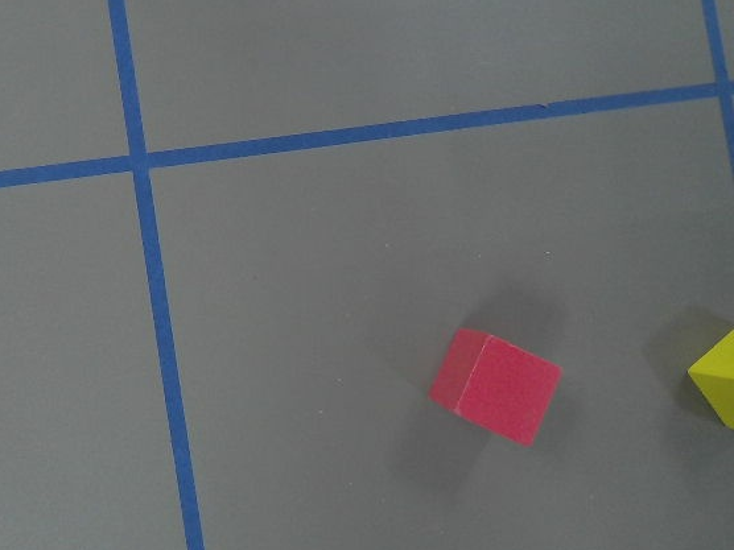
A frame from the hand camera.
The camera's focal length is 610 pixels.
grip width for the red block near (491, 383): 2.6in
